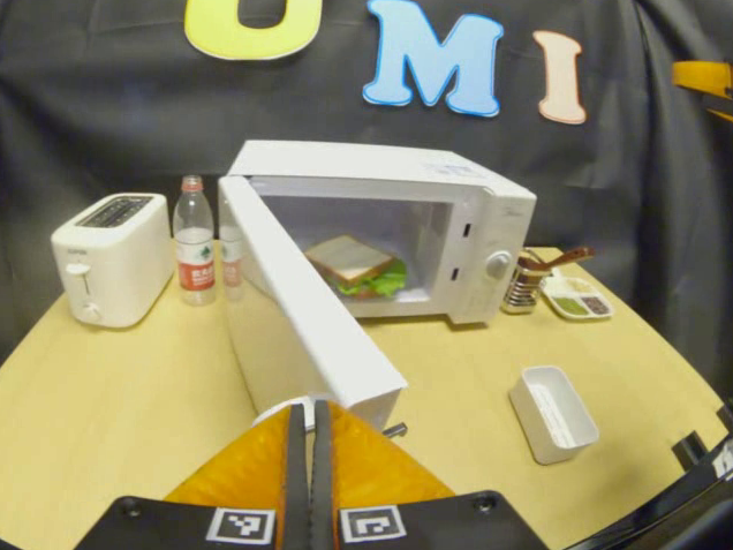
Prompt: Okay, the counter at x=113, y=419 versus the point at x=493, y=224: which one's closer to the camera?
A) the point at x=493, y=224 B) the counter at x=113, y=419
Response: B)

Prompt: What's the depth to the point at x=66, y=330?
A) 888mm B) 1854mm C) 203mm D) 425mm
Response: D)

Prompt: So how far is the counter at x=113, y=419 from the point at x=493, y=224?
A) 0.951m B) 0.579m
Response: B)

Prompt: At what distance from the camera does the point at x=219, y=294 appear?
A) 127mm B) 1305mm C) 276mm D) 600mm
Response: D)

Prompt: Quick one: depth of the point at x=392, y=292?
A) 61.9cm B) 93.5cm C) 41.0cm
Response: A)

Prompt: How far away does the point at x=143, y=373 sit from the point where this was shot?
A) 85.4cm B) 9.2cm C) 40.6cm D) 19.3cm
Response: C)

